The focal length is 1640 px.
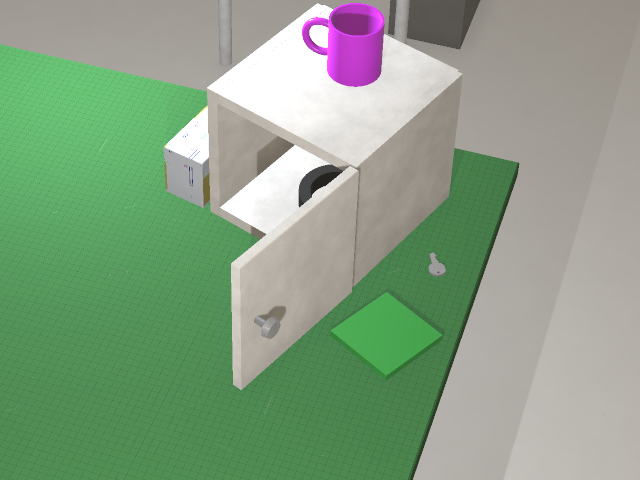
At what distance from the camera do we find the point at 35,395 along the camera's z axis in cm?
204.3

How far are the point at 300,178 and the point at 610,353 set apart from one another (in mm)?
966

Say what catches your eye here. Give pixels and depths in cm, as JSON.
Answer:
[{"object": "mug", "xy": [351, 43], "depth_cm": 208.8}]

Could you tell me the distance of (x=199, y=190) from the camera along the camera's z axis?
2.267 m

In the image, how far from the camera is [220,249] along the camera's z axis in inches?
87.87

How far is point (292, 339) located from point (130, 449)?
25.9 centimetres

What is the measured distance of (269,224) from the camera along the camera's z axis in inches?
88.36

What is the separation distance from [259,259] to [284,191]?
0.377 m

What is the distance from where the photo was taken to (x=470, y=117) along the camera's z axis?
3501 mm

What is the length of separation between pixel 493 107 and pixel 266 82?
4.785ft

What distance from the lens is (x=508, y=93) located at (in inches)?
140.20

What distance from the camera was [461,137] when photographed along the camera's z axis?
3455 mm

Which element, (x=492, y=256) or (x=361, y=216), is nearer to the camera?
(x=361, y=216)

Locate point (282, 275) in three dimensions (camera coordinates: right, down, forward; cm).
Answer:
(-4.6, 4.3, 199.4)

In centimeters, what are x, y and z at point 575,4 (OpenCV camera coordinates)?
(59.1, -54.5, 379.5)

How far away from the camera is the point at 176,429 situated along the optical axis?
6.597 ft

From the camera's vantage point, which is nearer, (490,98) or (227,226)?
(227,226)

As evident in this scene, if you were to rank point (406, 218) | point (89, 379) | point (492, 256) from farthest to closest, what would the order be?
point (492, 256), point (406, 218), point (89, 379)
